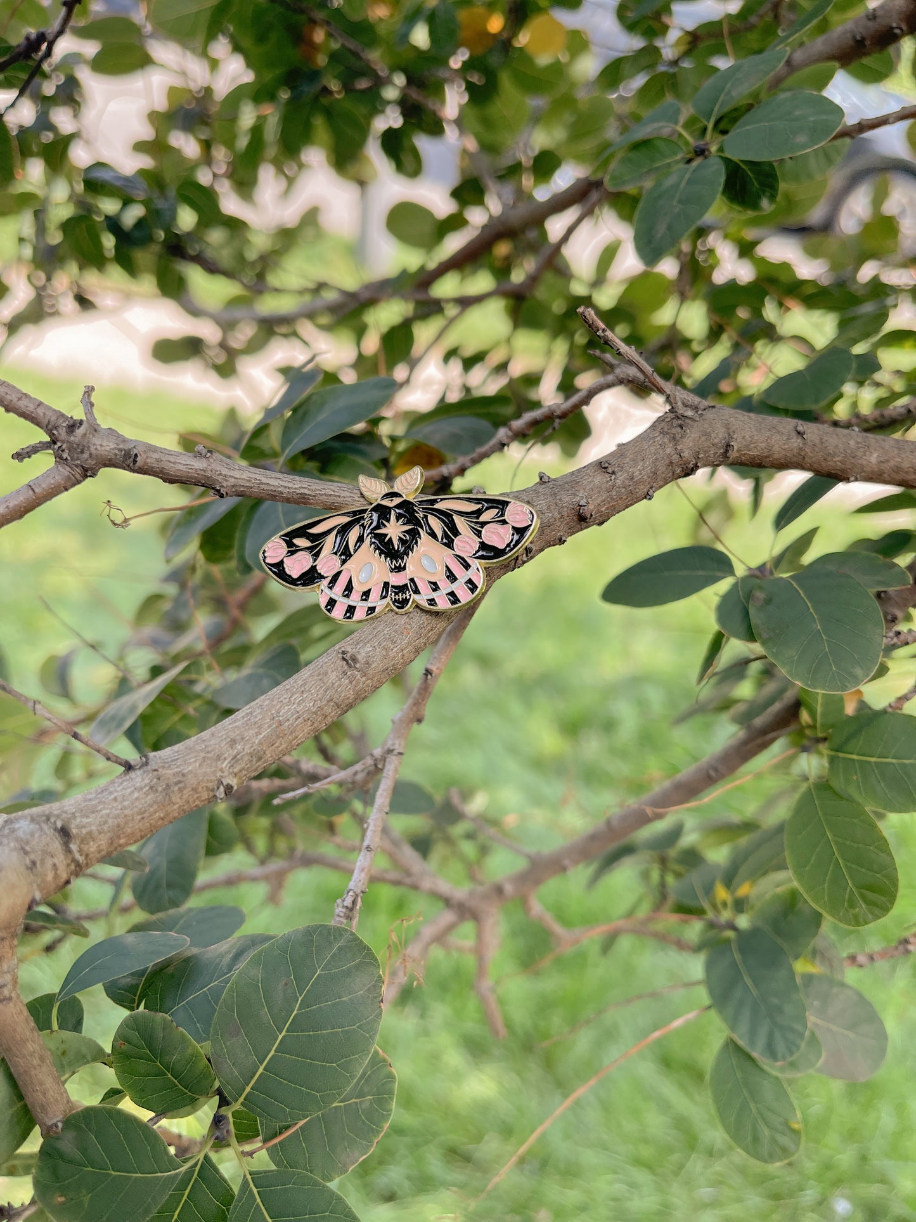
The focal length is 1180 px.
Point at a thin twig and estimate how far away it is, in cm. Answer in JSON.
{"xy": [393, 768], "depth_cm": 21.1}
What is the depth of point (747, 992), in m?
0.278
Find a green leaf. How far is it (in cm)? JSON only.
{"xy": [298, 1023], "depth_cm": 17.9}
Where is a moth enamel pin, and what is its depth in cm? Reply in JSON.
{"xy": [399, 550], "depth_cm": 21.6}
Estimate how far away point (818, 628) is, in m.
0.228
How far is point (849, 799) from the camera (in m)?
0.245
